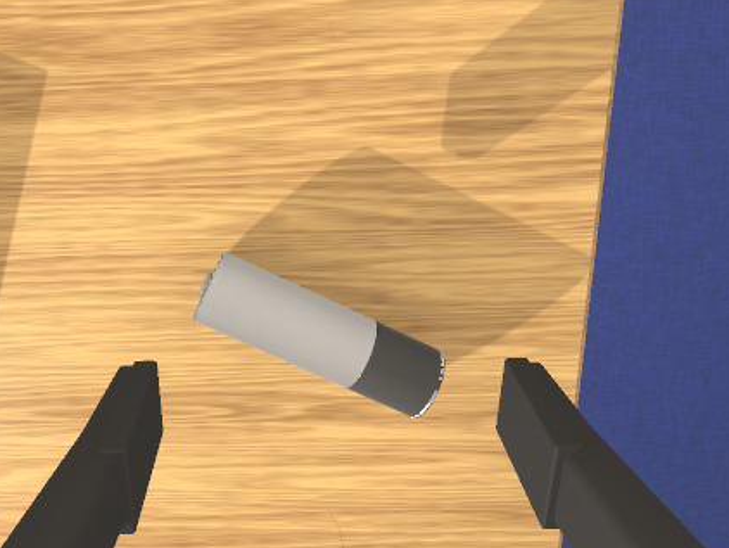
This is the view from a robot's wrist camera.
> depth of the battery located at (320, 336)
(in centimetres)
17.6 centimetres
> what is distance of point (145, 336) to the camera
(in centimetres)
19.5 centimetres
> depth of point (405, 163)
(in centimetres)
17.9 centimetres
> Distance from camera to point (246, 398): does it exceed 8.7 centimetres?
yes
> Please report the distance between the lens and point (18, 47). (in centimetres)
15.9 centimetres
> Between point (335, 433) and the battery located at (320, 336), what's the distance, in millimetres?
50 millimetres
